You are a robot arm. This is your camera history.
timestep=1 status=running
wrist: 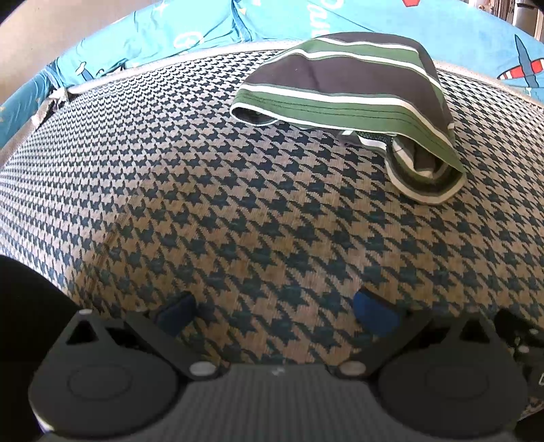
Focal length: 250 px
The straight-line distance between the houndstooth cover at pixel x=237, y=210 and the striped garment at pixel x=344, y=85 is 13.6 cm.
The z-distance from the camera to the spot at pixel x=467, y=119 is 23.4 cm.
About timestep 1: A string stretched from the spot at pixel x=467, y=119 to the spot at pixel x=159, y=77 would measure 53.1 cm.
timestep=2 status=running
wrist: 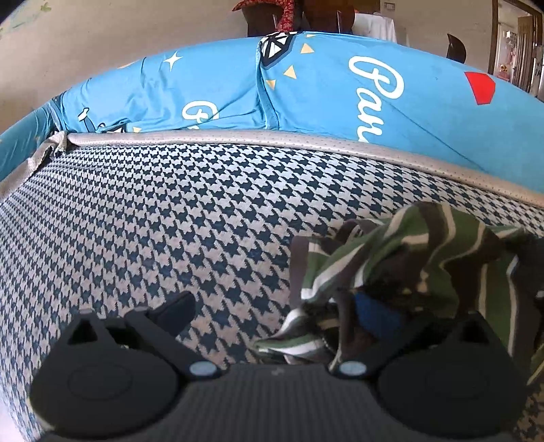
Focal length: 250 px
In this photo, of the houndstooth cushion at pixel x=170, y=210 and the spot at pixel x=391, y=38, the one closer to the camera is the houndstooth cushion at pixel x=170, y=210.
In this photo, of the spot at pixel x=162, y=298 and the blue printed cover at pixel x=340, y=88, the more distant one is the blue printed cover at pixel x=340, y=88.
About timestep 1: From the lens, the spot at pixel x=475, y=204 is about 16.7 cm away.
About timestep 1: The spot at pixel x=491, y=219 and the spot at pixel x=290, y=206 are 17.6 cm apart.
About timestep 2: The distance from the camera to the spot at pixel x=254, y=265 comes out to 21.9 cm.
